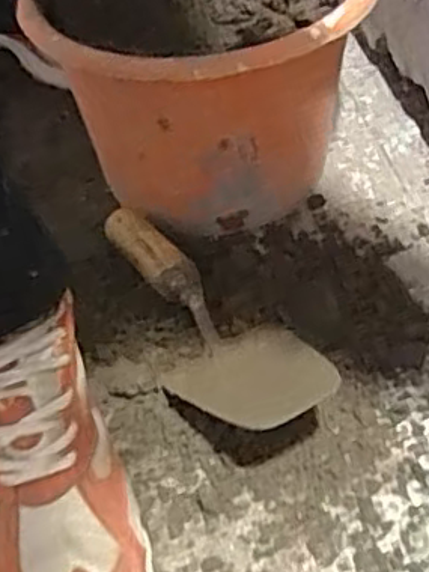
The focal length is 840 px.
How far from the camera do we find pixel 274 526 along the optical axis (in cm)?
49.8

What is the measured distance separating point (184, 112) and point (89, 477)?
0.842ft

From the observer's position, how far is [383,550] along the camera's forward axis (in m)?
0.482

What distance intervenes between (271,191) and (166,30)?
0.556 ft

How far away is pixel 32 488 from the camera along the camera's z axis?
0.456 m

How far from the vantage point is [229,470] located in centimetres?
52.7

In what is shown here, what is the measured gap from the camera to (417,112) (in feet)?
2.608

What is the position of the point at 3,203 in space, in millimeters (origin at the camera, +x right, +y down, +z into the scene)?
(-98, -39, 392)

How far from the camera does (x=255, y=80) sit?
0.558m

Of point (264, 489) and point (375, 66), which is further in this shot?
point (375, 66)

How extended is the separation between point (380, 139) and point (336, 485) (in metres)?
0.370

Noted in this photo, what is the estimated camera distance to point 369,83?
83.5 cm

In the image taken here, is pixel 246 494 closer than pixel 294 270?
Yes

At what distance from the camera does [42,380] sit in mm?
464

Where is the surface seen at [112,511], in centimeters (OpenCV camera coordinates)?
(-5.5, 12.1, 46.0)

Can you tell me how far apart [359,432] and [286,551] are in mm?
92

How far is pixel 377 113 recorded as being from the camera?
80.0 cm

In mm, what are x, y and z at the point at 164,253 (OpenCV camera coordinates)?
(-36, -24, 605)

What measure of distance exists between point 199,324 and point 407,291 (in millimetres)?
162

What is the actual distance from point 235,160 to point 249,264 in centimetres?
7.9

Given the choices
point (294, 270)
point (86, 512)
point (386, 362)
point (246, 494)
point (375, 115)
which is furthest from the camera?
point (375, 115)

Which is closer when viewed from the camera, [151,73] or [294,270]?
[151,73]

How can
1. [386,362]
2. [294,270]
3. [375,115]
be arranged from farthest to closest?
[375,115]
[294,270]
[386,362]
